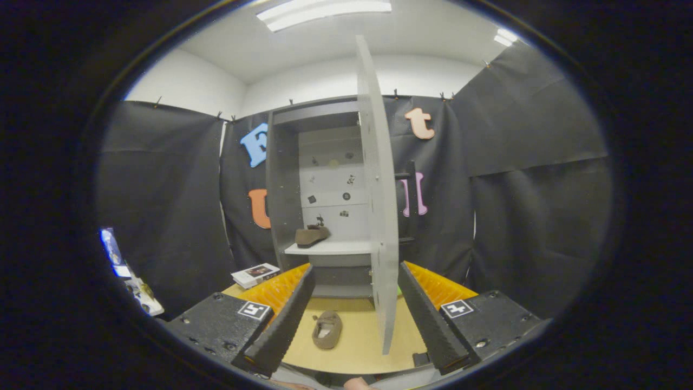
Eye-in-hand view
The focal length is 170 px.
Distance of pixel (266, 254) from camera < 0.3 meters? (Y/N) N
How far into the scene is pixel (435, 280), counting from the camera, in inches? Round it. approx. 4 inches
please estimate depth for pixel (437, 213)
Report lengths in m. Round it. approx. 0.77 meters
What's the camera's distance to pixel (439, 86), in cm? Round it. approx. 79 centimeters
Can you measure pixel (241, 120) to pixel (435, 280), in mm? approx. 1223 millimeters
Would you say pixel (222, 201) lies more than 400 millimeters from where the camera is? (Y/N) Y
